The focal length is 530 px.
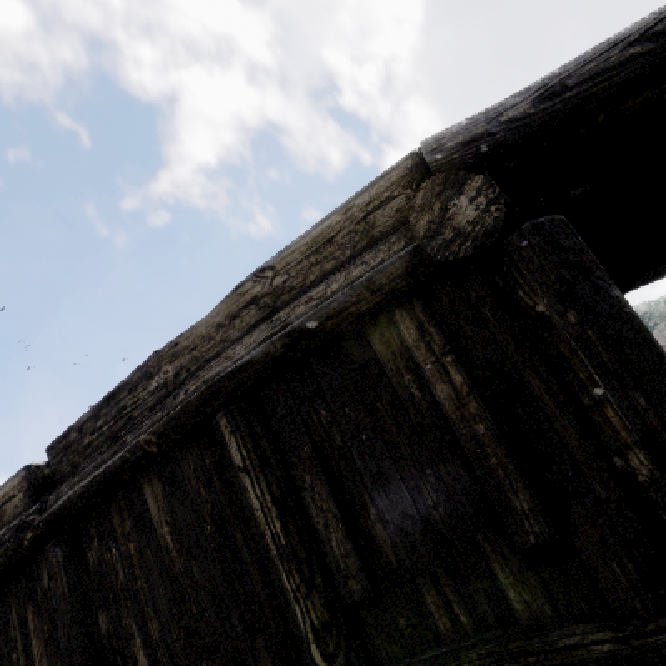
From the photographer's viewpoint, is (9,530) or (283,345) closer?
(283,345)

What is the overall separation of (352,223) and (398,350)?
94cm

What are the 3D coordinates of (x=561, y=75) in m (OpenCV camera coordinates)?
(1.27, -1.40, 3.01)

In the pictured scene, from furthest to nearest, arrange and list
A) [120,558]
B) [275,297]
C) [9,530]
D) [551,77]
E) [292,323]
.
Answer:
1. [9,530]
2. [120,558]
3. [275,297]
4. [292,323]
5. [551,77]

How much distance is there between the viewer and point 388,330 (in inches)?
136

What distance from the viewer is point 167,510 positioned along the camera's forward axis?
14.0 feet

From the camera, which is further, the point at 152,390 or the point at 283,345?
the point at 152,390

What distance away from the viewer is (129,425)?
15.2ft

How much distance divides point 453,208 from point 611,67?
1060 mm

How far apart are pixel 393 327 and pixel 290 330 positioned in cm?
76

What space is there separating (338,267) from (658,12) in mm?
2239

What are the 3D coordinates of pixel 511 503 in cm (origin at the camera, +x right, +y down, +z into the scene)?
(97, 92, 271)

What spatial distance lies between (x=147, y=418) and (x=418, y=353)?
2449 millimetres

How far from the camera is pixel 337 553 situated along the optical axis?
329 centimetres

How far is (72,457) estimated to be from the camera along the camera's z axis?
16.5 ft

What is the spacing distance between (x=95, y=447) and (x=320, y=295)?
2.62 metres

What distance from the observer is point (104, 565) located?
4594mm

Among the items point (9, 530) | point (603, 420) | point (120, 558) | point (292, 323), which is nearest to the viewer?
point (603, 420)

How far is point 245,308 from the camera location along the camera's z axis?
13.7ft

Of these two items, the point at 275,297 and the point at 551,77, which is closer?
the point at 551,77

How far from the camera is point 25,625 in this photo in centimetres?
506

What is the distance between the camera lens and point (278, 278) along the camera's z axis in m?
4.04

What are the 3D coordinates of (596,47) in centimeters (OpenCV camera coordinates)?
(144, -154, 297)
